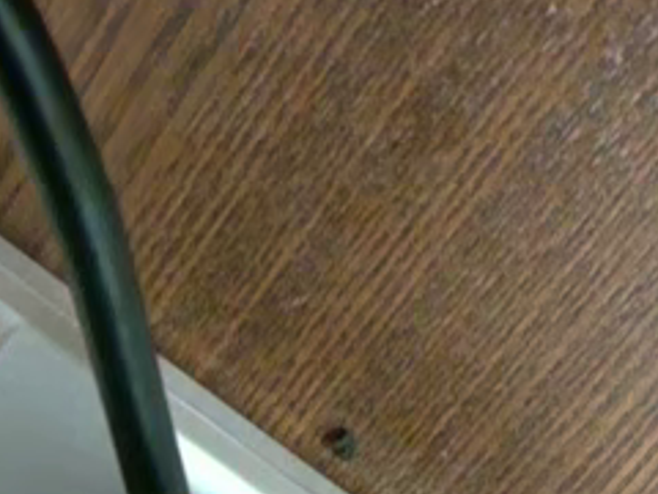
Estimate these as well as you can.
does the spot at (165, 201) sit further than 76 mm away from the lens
Yes
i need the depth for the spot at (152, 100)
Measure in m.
0.115 m
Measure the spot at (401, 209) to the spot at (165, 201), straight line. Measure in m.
0.031 m
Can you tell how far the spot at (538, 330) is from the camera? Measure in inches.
4.5 in
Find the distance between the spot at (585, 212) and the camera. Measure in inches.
4.4 in
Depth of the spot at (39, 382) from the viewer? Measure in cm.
9.7 cm
